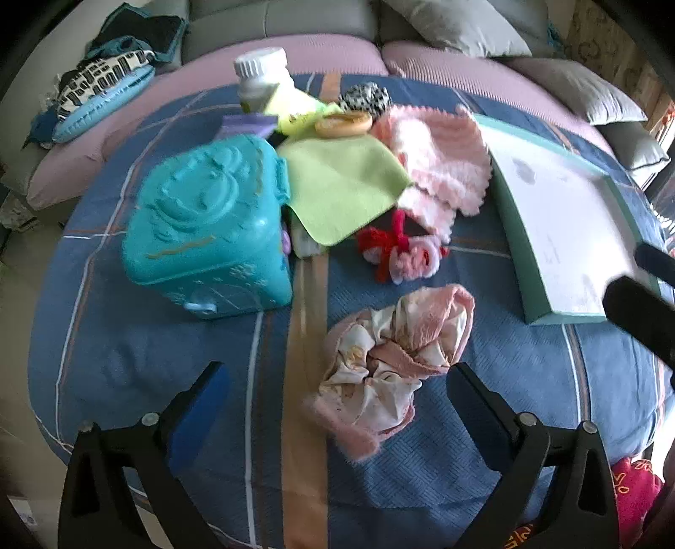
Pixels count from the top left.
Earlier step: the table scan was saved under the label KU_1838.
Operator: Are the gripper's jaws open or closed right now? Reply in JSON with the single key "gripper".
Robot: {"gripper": "open"}
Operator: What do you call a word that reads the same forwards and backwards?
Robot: A palindrome
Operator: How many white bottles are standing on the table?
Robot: There is one white bottle on the table.
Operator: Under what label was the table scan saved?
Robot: The table scan was saved under the label KU_1838.
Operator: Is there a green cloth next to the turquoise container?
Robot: Yes, a green cloth lies right beside the turquoise container.
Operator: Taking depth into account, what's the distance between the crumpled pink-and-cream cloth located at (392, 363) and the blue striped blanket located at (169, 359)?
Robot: Close to 14.0 cm.
